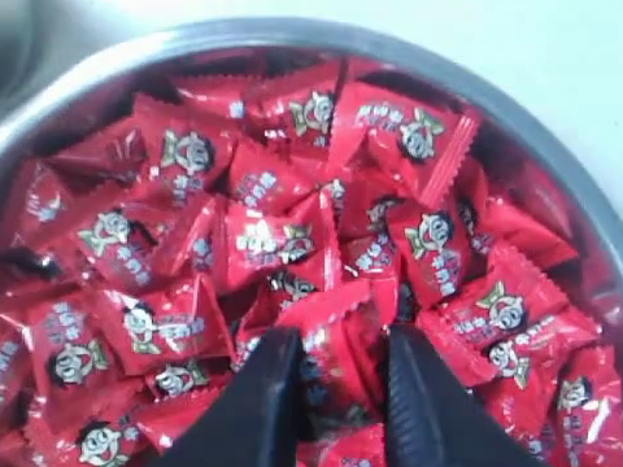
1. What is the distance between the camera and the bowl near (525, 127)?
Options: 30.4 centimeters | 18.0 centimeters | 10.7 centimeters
18.0 centimeters
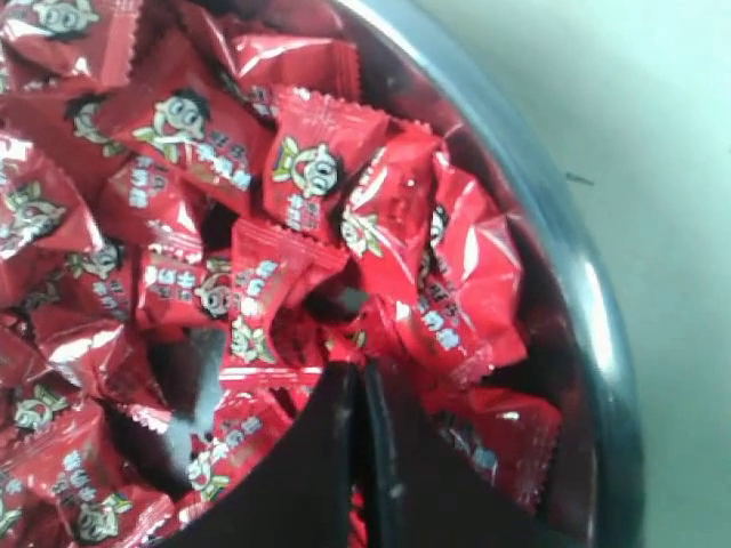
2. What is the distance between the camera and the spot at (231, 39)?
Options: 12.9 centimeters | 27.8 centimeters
12.9 centimeters
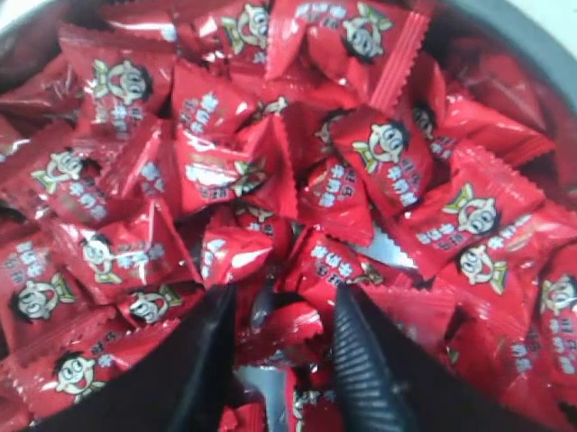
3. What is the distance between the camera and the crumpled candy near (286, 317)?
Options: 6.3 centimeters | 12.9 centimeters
12.9 centimeters
